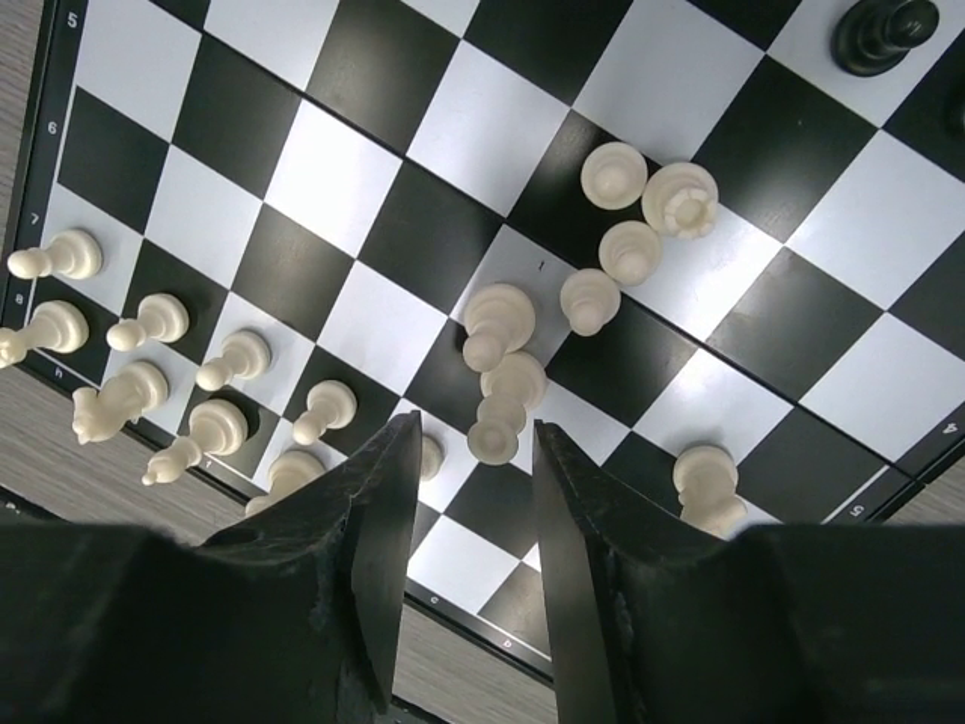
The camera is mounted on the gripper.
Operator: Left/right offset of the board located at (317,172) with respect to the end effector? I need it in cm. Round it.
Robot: 4 cm left
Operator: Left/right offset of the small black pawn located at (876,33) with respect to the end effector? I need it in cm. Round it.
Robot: 8 cm right
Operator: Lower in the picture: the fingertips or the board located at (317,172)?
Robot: the fingertips
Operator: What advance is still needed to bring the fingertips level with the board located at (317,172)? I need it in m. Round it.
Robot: 0.06 m
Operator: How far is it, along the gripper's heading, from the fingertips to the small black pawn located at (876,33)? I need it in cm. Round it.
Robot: 4 cm
